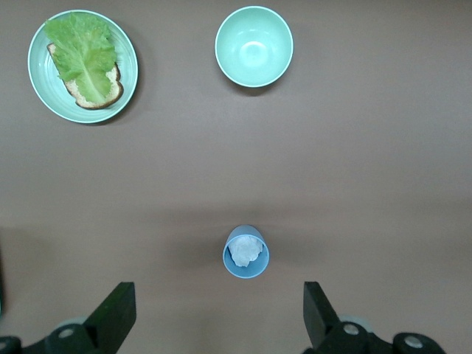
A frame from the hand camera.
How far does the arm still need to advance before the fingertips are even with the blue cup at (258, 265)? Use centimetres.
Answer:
Still 35.0 centimetres.
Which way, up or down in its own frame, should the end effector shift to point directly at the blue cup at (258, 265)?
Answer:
You'd move down.
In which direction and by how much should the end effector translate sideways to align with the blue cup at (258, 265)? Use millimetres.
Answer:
About 47 millimetres right.
